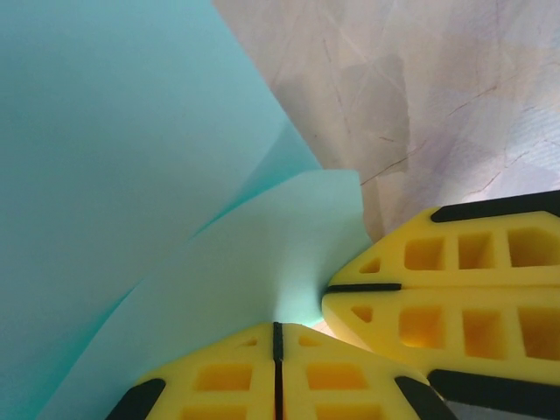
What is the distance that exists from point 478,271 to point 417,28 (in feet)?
0.19

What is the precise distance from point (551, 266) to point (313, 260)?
52mm

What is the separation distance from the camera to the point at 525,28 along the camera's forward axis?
10.2cm

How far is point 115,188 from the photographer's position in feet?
0.16

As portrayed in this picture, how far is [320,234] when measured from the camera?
86 mm

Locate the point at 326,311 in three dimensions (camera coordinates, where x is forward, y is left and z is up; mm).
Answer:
(98, -15, -29)

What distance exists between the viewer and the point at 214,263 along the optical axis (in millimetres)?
69

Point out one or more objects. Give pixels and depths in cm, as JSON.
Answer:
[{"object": "paper", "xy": [262, 254], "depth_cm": 7.7}]

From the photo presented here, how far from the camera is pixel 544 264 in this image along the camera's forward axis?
82mm

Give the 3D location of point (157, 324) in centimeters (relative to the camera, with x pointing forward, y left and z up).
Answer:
(6.6, 2.3, -2.2)

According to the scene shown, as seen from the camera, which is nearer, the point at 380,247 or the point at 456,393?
the point at 456,393

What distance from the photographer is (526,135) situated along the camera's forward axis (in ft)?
0.49

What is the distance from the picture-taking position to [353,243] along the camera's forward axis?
97 millimetres

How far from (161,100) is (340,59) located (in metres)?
0.04

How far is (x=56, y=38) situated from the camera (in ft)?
0.12

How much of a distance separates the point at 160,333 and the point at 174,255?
1.8cm

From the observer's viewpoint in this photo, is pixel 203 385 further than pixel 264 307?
No

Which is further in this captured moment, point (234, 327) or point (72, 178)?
point (234, 327)
